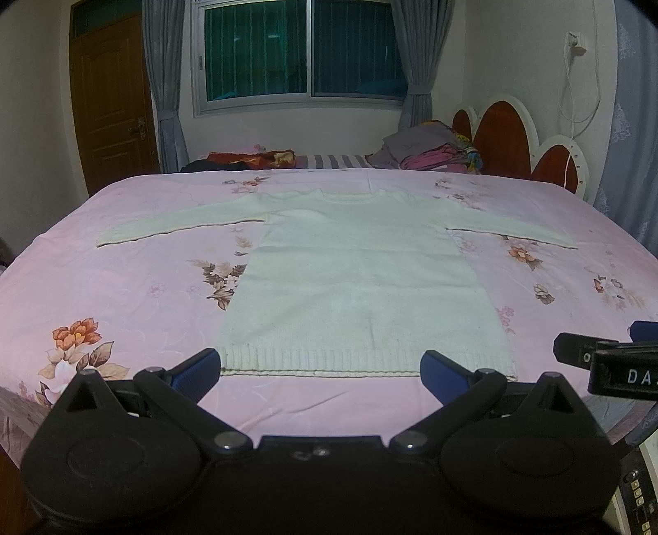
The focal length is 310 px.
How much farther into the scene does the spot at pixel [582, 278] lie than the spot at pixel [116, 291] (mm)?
About 76 mm.

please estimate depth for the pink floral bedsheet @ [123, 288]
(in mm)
370 mm from the camera.

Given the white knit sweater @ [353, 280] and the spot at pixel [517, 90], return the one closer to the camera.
I'd say the white knit sweater @ [353, 280].

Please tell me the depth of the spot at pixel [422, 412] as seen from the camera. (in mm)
It's roughly 247 mm from the lens.

